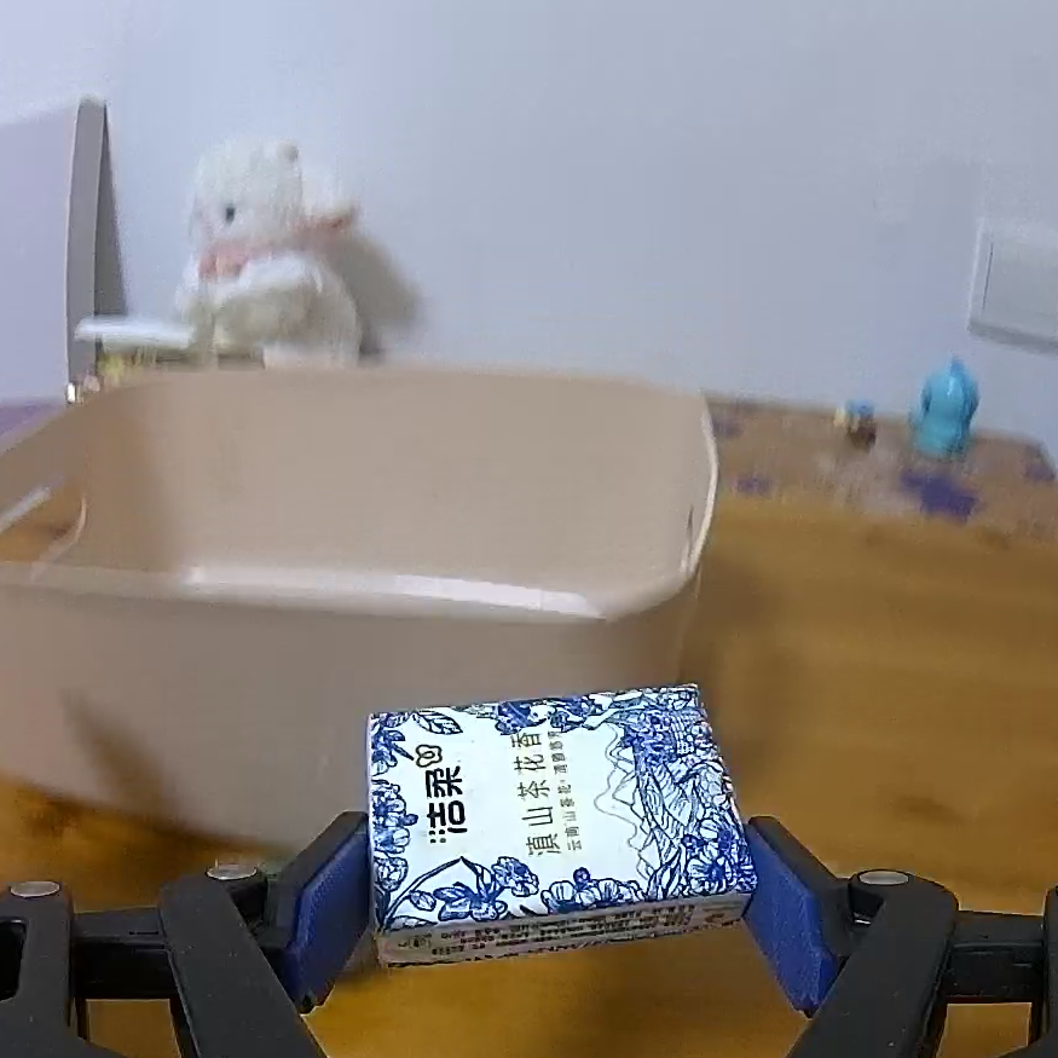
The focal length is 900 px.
Q: Is the blue-and-white floral soap box near (556, 824)'s width under 7 centimeters?
A: Yes
Q: At what distance from the camera does the blue-and-white floral soap box near (556, 824) appear? Tell me briefly.
A: The blue-and-white floral soap box near (556, 824) sits 13 centimeters from the camera.
Q: Can you estimate how far the blue-and-white floral soap box near (556, 824) is from the beige bin near (167, 616)? Tell me briefly.
A: The beige bin near (167, 616) and the blue-and-white floral soap box near (556, 824) are 15 centimeters apart.
Q: So how far away from us is the beige bin near (167, 616) in this picture? Tell me briefly.
A: The estimated depth of the beige bin near (167, 616) from the camera is 23 centimeters.
